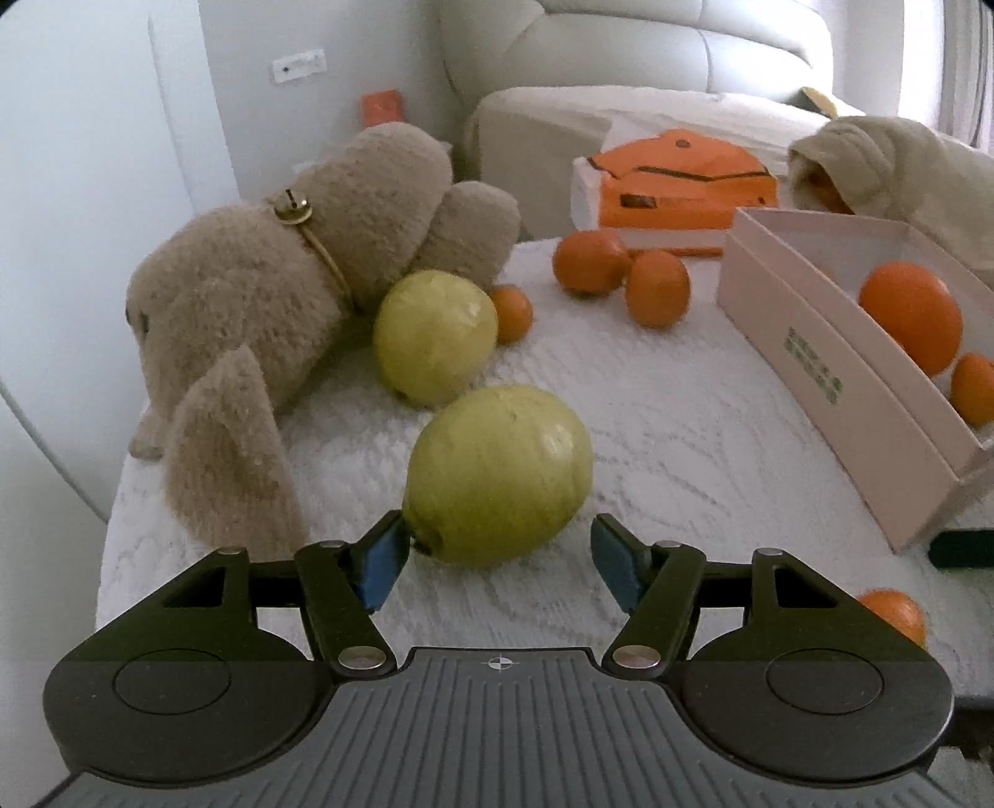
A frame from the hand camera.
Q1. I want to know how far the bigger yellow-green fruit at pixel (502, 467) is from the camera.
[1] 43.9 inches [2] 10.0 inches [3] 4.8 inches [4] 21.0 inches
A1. [3] 4.8 inches

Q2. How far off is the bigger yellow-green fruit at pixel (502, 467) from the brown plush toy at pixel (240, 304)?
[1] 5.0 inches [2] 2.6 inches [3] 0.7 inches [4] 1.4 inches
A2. [1] 5.0 inches

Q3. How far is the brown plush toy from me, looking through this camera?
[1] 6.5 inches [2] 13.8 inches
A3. [1] 6.5 inches

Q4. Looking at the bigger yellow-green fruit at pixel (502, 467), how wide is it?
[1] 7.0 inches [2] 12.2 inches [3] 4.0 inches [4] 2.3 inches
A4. [4] 2.3 inches

